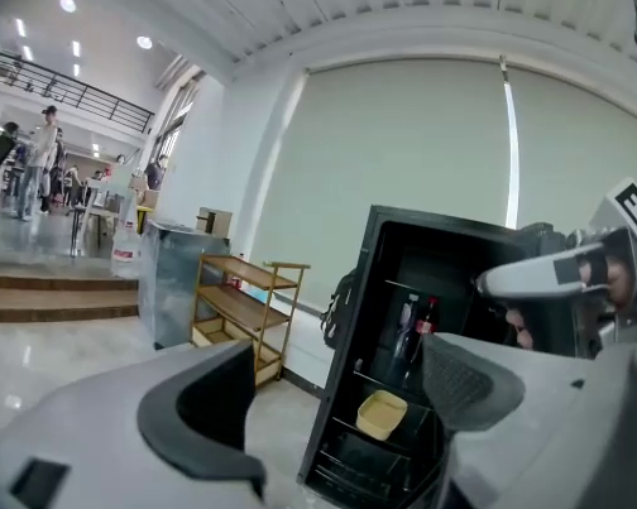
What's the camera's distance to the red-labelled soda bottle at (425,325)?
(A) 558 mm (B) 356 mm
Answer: (A)
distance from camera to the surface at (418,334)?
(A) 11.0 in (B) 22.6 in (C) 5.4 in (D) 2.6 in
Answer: (B)
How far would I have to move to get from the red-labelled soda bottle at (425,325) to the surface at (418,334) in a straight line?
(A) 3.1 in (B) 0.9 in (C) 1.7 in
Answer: (C)
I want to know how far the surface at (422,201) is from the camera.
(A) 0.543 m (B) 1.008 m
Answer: (B)
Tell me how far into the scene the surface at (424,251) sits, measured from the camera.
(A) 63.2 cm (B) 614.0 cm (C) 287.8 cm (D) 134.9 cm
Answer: (A)
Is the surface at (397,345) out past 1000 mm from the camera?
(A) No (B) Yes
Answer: (A)
